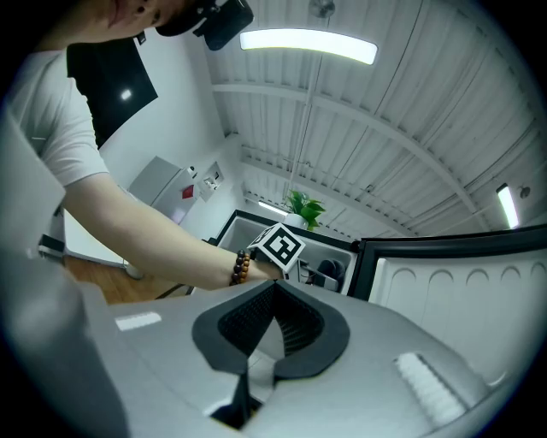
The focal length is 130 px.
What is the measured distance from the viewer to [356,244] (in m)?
0.256

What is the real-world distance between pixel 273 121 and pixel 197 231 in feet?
7.930

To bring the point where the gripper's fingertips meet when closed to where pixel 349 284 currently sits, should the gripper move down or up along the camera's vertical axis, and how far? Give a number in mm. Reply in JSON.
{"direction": "down", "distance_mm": 91}

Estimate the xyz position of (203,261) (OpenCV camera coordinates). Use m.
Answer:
(-0.106, 0.067, 0.172)

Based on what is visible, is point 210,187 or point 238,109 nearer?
point 238,109

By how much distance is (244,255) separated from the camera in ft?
0.678

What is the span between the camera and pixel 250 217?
41.2cm

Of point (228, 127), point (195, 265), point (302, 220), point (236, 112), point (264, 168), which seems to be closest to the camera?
point (195, 265)

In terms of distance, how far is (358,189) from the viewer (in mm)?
2139

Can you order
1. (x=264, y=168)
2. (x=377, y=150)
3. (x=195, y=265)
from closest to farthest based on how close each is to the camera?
(x=195, y=265) < (x=377, y=150) < (x=264, y=168)

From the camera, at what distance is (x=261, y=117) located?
1.797m

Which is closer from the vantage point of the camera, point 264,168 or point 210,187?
point 210,187

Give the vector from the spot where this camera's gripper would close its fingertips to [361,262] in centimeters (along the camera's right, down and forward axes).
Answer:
(16.9, 3.3, 10.1)

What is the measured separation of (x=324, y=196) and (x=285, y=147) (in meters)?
1.203

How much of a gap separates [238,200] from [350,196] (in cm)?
283.0

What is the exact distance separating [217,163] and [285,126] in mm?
1357

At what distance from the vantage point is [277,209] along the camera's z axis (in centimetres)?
344.2

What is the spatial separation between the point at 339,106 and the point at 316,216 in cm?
141.3

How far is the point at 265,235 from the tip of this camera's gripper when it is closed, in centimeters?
12.3

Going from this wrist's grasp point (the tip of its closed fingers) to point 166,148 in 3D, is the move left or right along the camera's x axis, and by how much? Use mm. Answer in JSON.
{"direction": "left", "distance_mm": 1384}

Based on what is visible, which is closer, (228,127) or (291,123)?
(291,123)

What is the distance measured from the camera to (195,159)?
69.88 inches

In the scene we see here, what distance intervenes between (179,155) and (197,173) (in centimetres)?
36.4

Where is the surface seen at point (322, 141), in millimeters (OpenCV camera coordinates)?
(715, -1126, 1729)

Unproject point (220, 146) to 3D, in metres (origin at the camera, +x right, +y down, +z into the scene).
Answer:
(-1.005, -1.288, 2.123)

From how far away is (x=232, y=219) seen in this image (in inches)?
17.20

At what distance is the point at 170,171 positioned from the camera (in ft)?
3.608
